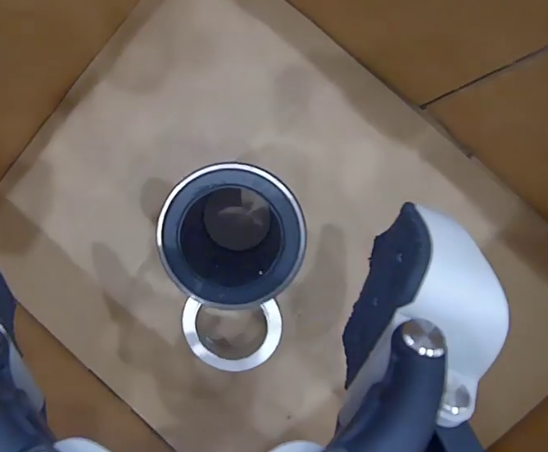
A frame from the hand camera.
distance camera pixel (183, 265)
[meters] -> 0.131 m
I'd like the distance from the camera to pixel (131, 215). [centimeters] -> 19.5 cm
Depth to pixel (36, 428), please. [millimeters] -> 63 mm
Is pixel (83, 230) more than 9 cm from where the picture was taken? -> yes
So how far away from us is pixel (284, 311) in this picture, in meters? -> 0.203 m
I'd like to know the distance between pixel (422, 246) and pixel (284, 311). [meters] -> 0.126 m
